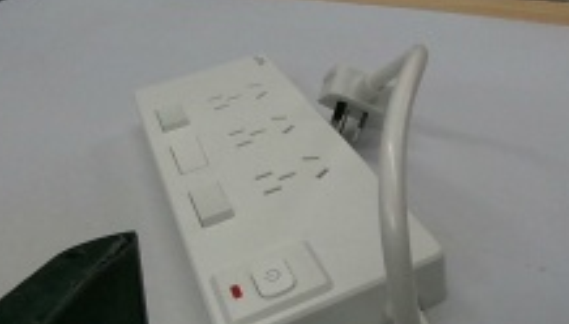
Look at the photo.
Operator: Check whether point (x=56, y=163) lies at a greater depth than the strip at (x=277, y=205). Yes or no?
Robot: yes
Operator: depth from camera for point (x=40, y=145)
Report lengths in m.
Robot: around 0.373 m
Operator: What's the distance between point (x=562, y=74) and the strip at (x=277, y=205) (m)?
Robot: around 0.209 m
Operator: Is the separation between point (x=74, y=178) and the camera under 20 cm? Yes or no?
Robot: no
